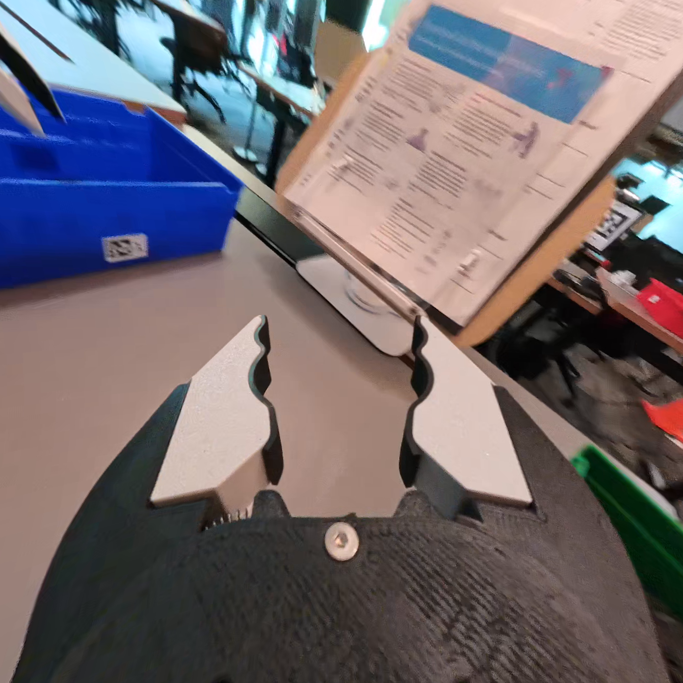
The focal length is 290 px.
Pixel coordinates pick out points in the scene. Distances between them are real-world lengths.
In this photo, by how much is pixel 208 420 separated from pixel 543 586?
0.08 meters

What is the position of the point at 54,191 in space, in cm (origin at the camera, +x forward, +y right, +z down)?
(22.8, -22.8, -11.9)

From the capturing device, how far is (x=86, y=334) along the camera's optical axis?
0.26 m

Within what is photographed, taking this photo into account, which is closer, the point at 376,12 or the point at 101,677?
the point at 101,677

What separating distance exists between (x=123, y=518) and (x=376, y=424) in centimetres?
28.6

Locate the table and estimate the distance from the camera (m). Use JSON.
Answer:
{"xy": [111, 351], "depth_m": 0.260}

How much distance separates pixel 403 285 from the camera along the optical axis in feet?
1.08

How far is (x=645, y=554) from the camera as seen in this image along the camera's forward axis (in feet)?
0.87

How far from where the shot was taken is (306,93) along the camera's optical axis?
6.724 ft

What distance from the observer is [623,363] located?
123.46 inches

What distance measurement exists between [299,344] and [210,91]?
5.15 m

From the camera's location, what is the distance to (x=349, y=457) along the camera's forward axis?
0.928 ft

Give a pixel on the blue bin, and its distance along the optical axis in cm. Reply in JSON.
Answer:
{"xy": [111, 207], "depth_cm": 26.9}

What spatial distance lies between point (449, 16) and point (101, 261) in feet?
1.53

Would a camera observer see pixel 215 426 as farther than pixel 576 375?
No

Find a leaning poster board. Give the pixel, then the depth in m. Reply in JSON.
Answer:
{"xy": [462, 148], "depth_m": 0.315}

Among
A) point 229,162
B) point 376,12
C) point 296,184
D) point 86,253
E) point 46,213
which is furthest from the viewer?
point 376,12

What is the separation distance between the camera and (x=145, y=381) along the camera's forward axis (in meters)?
0.26

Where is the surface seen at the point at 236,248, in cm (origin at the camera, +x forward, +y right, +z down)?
(44.8, -16.5, -14.5)

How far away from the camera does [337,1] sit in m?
1.39
